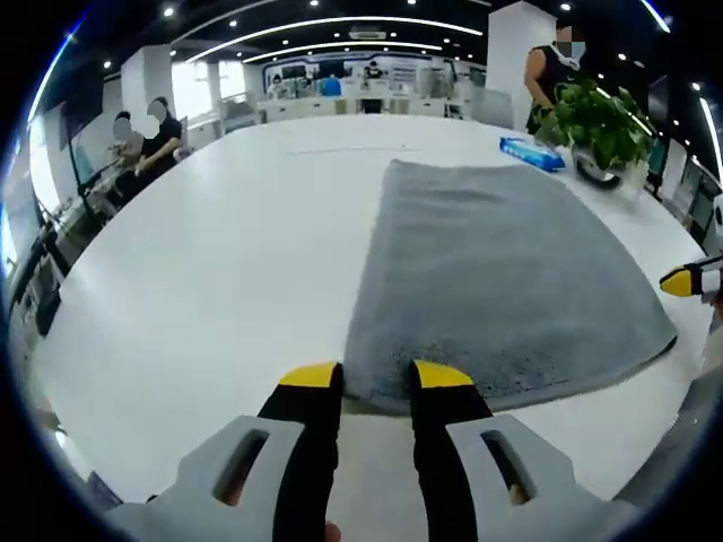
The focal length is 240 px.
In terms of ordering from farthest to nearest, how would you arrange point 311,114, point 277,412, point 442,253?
point 311,114
point 442,253
point 277,412

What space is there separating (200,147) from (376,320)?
3035mm

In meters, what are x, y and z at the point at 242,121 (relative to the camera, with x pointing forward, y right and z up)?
(1.942, -1.365, 1.495)

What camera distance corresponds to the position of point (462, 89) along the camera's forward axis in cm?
224.9

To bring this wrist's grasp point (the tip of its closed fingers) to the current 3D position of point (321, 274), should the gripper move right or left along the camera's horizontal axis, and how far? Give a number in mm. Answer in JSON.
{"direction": "left", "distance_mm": 35}

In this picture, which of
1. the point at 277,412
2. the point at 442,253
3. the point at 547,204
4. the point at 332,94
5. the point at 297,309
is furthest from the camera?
the point at 332,94

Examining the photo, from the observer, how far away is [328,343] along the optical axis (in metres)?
0.135

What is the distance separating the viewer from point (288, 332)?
0.458ft

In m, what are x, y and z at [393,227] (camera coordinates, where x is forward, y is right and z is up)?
(0.216, 0.020, 0.032)

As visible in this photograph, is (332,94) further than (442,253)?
Yes

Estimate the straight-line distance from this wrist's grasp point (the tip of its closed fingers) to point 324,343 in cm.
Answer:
2.7

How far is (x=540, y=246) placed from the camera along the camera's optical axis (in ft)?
0.624

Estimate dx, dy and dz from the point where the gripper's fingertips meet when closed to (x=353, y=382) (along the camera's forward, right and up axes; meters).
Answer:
(-0.011, -0.007, -0.012)

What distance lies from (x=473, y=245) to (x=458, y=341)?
0.314 ft

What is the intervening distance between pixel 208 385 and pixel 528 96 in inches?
140.25

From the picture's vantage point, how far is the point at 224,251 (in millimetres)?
201

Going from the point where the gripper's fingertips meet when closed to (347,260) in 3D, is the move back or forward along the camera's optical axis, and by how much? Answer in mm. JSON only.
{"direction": "forward", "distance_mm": 64}

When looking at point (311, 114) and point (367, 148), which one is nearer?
point (367, 148)

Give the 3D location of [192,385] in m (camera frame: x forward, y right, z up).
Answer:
(0.105, -0.113, -0.078)

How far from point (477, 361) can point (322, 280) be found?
118 millimetres

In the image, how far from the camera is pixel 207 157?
1.696 ft

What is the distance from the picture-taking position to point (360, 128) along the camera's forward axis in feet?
1.976

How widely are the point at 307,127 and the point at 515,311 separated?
76.2cm

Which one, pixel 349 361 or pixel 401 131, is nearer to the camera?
pixel 349 361

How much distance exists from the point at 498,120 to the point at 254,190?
2383 mm

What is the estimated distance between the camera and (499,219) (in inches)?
8.77

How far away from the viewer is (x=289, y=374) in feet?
0.301
